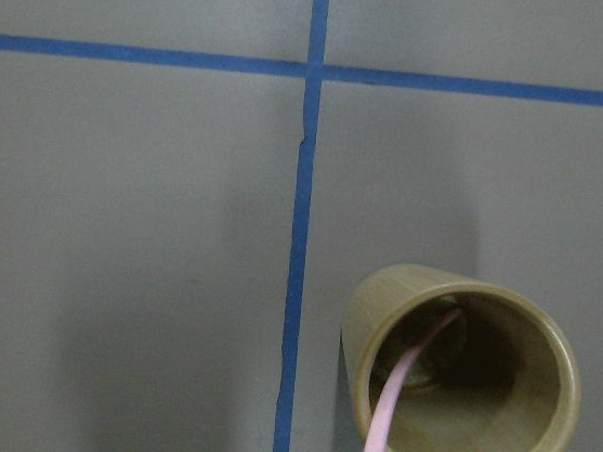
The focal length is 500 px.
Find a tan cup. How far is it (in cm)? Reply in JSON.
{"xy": [509, 418], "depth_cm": 23.3}
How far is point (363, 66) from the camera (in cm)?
31.6
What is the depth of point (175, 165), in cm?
31.0
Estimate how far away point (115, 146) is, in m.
0.309
